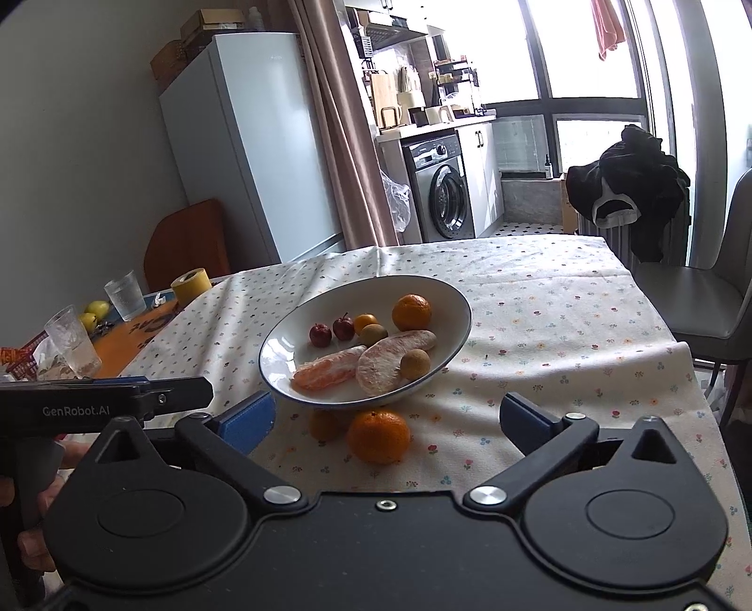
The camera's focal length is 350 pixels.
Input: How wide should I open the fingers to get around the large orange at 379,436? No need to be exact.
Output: 4 centimetres
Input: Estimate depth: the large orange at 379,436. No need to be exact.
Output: 22 centimetres
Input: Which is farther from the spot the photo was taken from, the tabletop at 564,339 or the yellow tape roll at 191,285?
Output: the yellow tape roll
